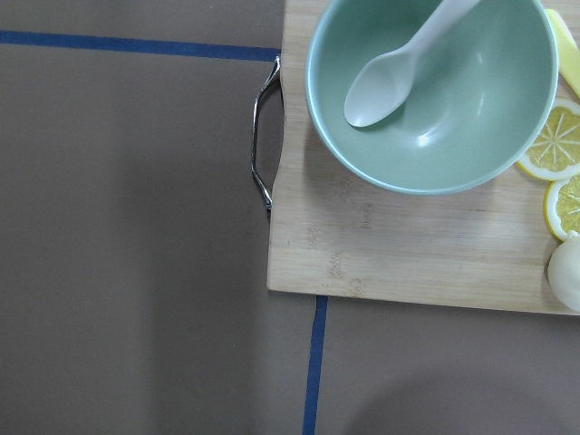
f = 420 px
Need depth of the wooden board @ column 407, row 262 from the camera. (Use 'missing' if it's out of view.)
about 31.6 centimeters
